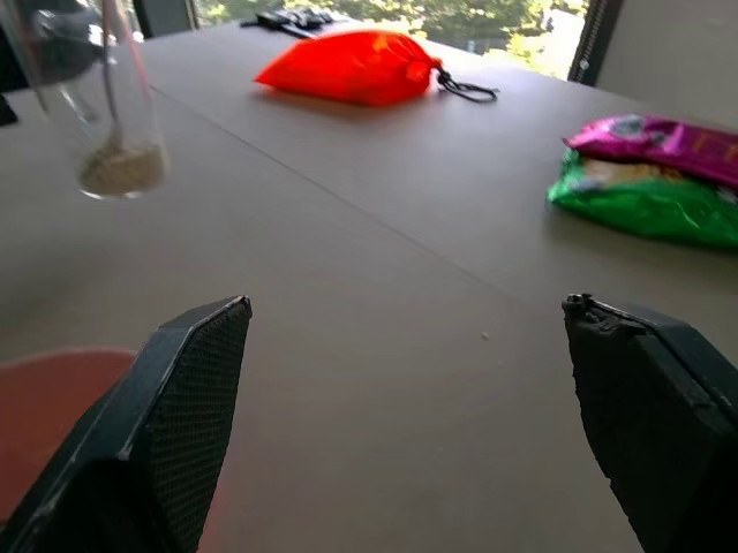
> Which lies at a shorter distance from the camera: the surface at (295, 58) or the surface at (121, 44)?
the surface at (121, 44)
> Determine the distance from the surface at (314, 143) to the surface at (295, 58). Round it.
0.16 meters
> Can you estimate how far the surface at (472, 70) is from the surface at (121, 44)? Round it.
0.49 meters
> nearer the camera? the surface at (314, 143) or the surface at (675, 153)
the surface at (675, 153)
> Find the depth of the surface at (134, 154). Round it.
0.28 meters
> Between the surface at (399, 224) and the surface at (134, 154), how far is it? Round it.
0.19 meters
